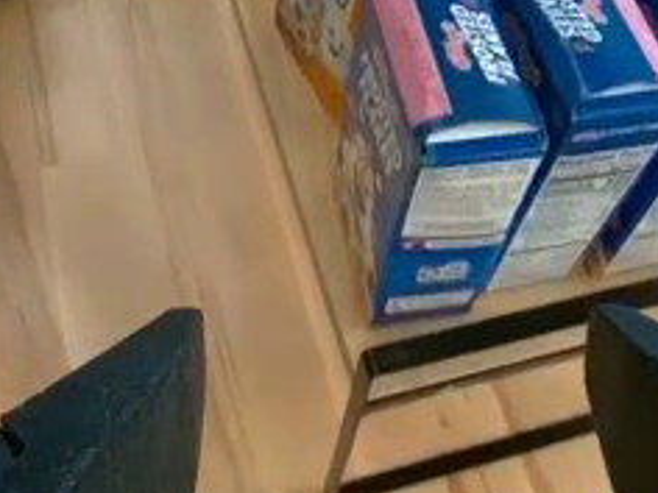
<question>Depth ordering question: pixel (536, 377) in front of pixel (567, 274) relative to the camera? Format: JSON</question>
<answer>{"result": false}</answer>
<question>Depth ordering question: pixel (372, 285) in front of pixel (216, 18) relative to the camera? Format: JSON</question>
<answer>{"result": true}</answer>
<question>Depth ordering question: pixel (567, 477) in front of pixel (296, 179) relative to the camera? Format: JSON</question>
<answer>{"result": false}</answer>
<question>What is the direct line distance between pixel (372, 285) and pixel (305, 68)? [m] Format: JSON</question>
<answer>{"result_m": 0.130}</answer>
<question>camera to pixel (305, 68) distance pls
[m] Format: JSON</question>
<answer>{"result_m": 0.416}</answer>
